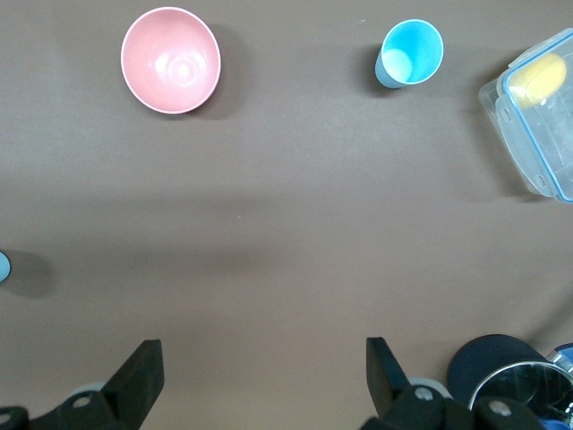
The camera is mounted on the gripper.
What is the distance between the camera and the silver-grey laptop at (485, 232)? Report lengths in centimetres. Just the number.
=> Not in view.
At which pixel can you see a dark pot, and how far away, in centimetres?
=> (501, 362), 50.5cm
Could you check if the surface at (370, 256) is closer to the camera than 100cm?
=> Yep.
